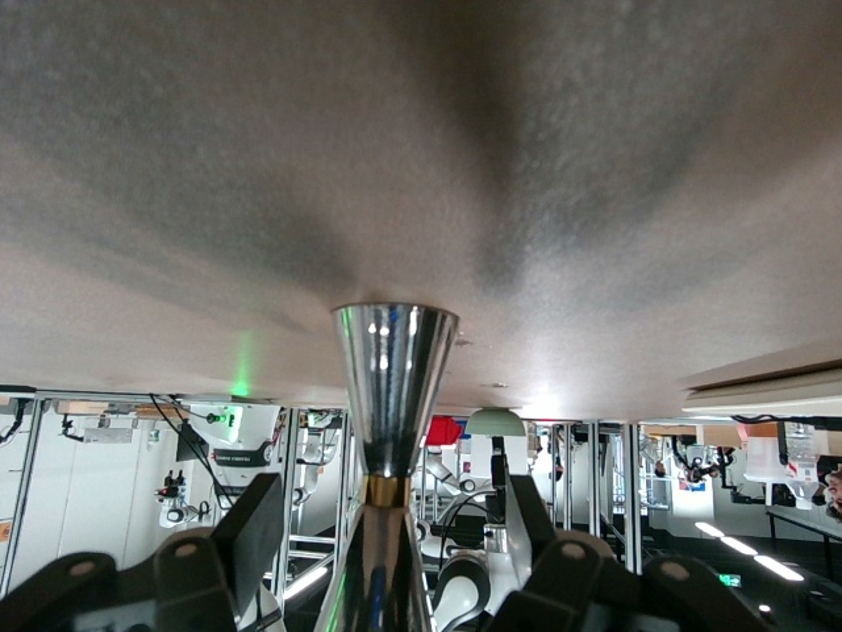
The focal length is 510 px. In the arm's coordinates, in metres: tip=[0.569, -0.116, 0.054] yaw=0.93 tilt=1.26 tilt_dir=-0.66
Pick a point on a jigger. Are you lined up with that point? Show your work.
Jigger: pixel (392, 395)
Spot straight below the gripper: (399, 327)
Gap right in the image ≈ 0.000 m
Gap up in the image ≈ 0.021 m, ignoring height (the point only appears below the landing spot because of the viewpoint)
Image right, in the arm's axes = (cos(yaw), sin(yaw)) = (cos(0.93), sin(0.93)) = (0.598, 0.802)
Image up, in the arm's axes = (-sin(yaw), cos(yaw)) = (-0.802, 0.598)
Move = gap right × image right + gap up × image up = 0.000 × (0.598, 0.802) + 0.021 × (-0.802, 0.598) = (-0.017, 0.013) m
Goal = tip + move = (0.569, -0.116) + (-0.017, 0.013) = (0.552, -0.103) m
Distance to move = √((-0.017)² + 0.013²) = 0.021 m
Lined up (within 0.02 m)? 0.021 ≥ 0.02, so no
